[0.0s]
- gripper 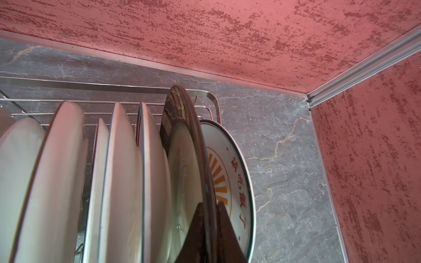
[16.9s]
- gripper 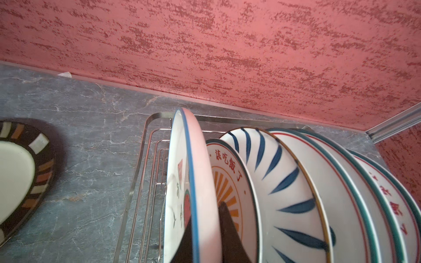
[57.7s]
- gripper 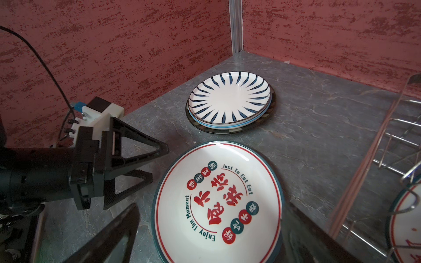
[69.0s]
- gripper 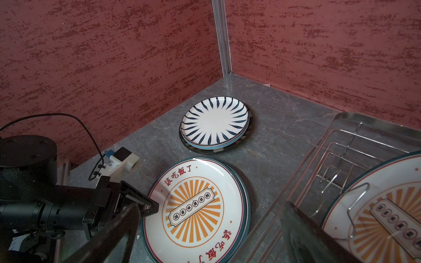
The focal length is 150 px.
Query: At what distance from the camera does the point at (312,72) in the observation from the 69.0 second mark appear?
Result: 43.4 cm
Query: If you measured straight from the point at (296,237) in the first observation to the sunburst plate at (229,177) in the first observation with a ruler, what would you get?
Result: 28.3 cm
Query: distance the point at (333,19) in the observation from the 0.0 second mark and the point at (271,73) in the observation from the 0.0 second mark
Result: 15.5 cm
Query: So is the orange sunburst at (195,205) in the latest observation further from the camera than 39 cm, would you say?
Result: No
